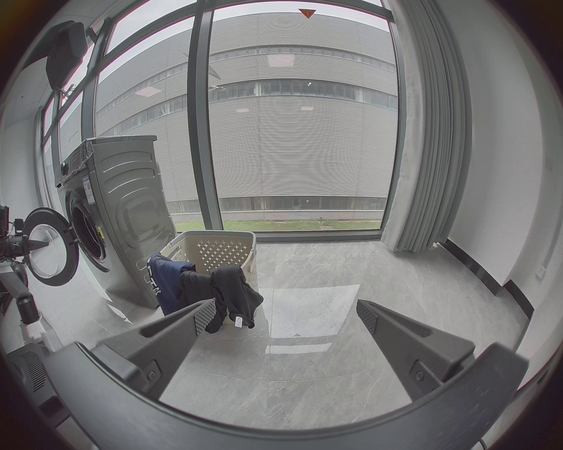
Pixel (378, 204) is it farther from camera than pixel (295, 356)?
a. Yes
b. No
a. Yes

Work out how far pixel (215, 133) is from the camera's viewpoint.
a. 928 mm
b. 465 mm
a. 928 mm

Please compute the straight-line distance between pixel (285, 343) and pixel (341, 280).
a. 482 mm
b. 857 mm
a. 482 mm

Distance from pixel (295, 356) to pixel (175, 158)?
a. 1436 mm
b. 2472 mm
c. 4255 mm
a. 1436 mm

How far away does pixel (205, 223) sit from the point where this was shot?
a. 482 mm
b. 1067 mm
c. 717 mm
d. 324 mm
b. 1067 mm

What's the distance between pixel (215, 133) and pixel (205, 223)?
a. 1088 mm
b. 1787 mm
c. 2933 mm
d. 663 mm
d. 663 mm

